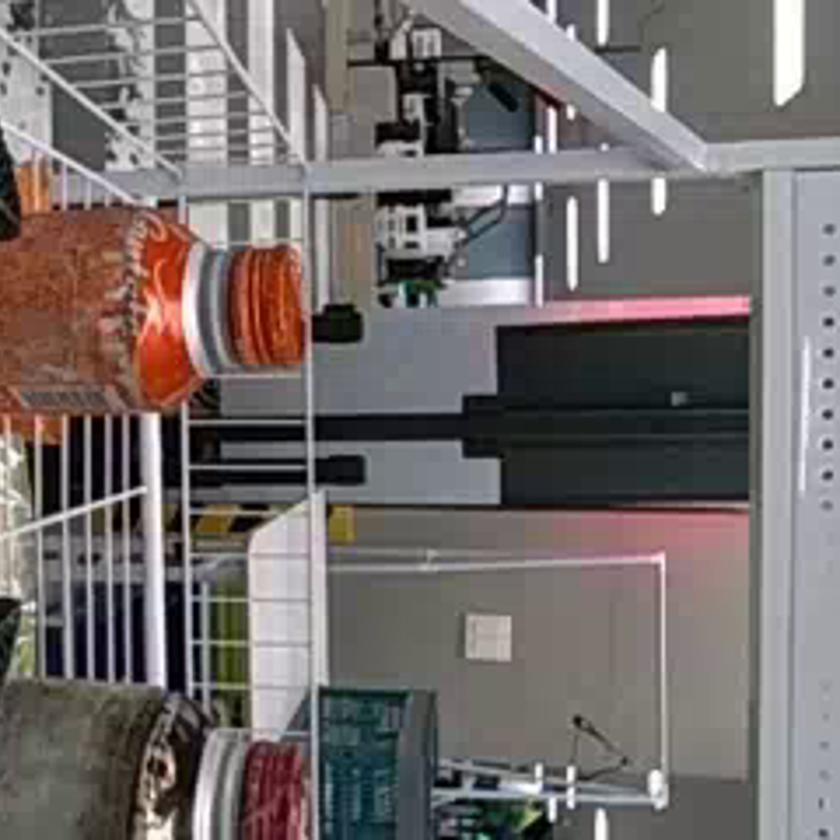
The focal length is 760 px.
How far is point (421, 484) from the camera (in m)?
2.12
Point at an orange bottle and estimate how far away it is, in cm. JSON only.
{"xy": [85, 320], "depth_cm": 21.5}
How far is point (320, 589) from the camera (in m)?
1.58
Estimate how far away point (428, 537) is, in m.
2.10
